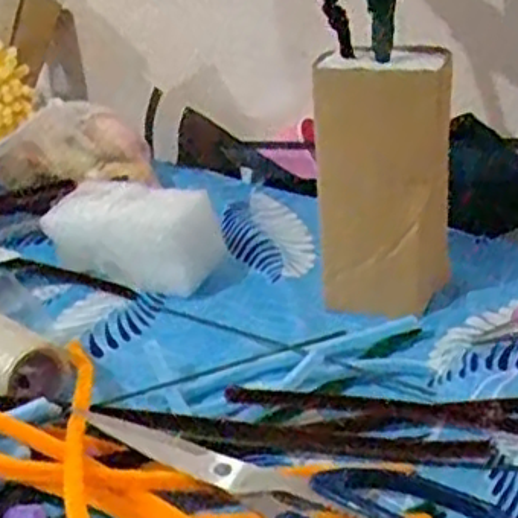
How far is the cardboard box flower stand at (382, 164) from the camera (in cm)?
44.5
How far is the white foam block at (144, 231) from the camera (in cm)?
51.6
